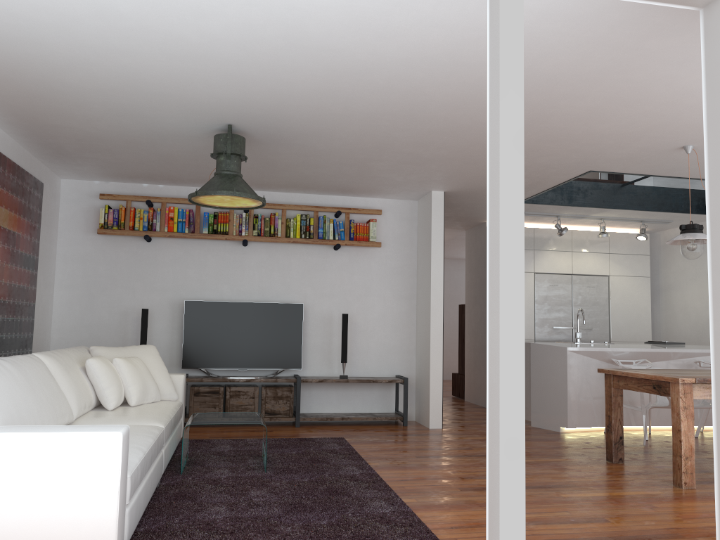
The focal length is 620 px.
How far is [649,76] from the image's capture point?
3609 millimetres

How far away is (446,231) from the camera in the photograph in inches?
372

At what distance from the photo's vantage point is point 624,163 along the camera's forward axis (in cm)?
546

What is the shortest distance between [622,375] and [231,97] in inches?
141

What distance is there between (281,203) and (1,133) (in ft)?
9.30

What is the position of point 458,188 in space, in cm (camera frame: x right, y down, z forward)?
(104, -86, 654)

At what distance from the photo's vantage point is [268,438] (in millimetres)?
5590

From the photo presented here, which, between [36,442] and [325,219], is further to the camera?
[325,219]

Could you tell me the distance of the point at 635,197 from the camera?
7.49m

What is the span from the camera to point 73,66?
3631 millimetres

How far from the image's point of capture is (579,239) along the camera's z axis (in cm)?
865

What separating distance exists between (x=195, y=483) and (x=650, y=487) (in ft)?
9.83

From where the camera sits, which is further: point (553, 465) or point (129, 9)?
point (553, 465)

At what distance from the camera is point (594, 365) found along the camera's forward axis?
6.50m

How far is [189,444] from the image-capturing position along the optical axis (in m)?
5.26

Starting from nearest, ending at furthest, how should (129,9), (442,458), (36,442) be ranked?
1. (36,442)
2. (129,9)
3. (442,458)

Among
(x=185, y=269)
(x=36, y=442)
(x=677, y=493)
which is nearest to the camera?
(x=36, y=442)

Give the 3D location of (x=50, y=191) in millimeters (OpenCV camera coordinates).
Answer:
(-3051, -772, 6143)

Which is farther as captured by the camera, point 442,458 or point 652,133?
point 442,458

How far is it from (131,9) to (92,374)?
252cm

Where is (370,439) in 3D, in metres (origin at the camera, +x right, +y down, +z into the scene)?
(0.10, 1.57, 5.79)

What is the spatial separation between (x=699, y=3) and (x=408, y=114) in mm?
2205

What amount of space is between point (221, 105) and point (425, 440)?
346 cm
